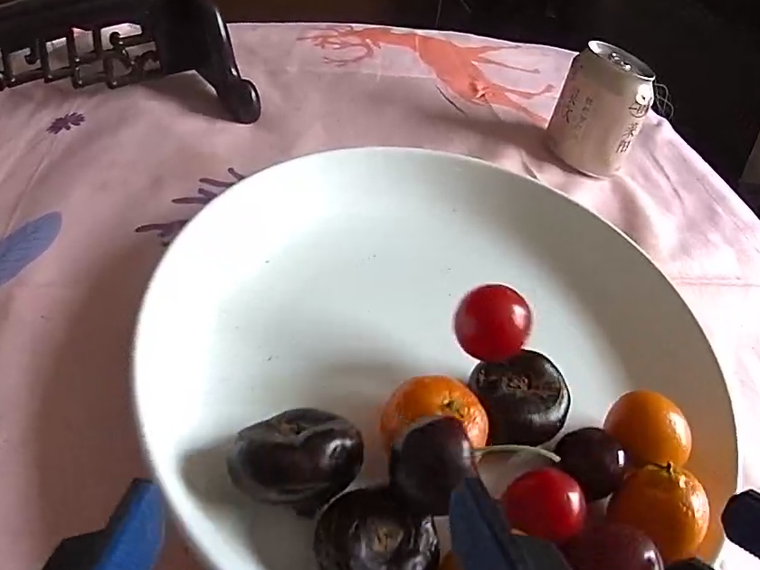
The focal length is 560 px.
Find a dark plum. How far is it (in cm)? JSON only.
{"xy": [296, 460], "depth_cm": 16.0}
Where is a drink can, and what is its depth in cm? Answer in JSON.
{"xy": [608, 97], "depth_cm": 30.9}
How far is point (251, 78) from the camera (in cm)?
39.4
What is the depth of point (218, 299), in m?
0.225
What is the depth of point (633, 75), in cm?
29.5
